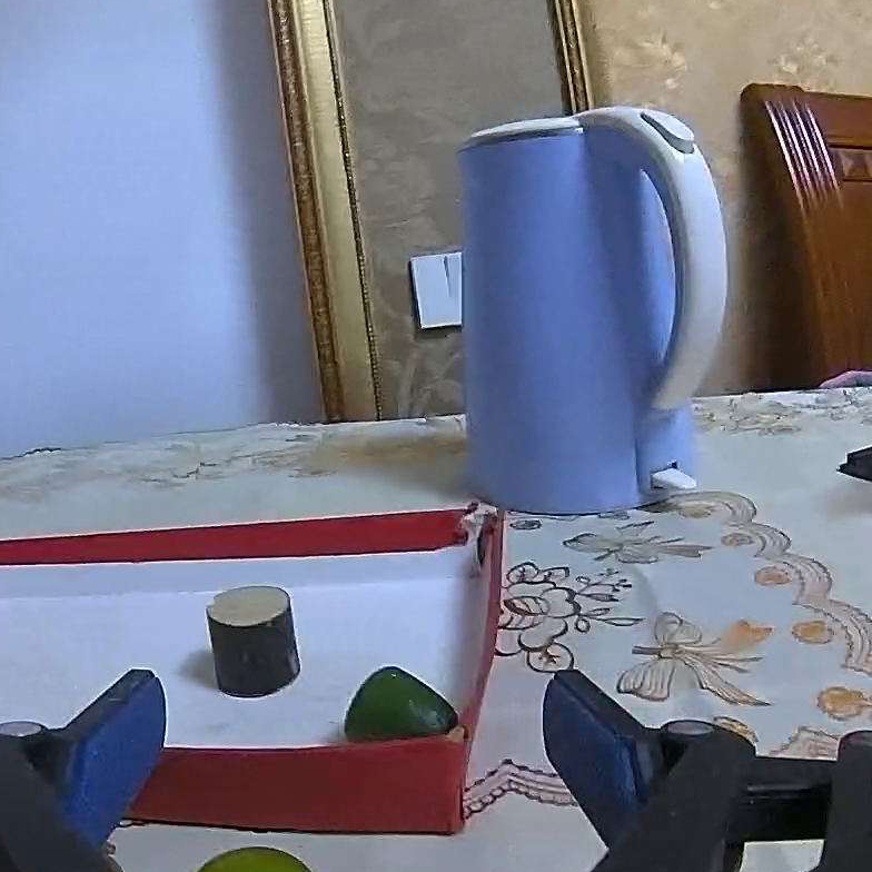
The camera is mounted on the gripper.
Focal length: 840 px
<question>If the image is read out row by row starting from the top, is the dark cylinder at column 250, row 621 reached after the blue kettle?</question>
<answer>yes</answer>
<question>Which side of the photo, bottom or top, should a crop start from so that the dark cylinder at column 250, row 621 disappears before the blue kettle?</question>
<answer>bottom</answer>
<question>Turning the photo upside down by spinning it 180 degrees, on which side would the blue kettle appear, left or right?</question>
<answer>left</answer>
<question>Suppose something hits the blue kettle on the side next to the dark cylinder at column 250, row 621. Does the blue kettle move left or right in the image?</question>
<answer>right</answer>
